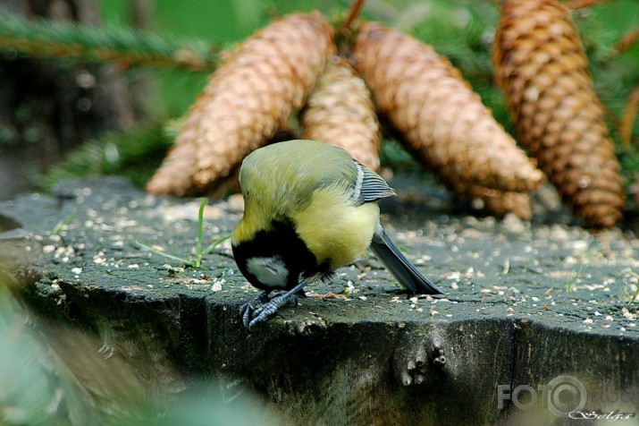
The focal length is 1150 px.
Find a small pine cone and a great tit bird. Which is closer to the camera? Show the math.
Small pine cone: at (439, 112), depth ≈ 61.5 cm
Great tit bird: at (310, 223), depth ≈ 46.2 cm
Compare the depths: 46.2 < 61.5
Closer: great tit bird
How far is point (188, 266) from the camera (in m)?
0.526
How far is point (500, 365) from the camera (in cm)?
44.2
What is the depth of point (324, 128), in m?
0.624
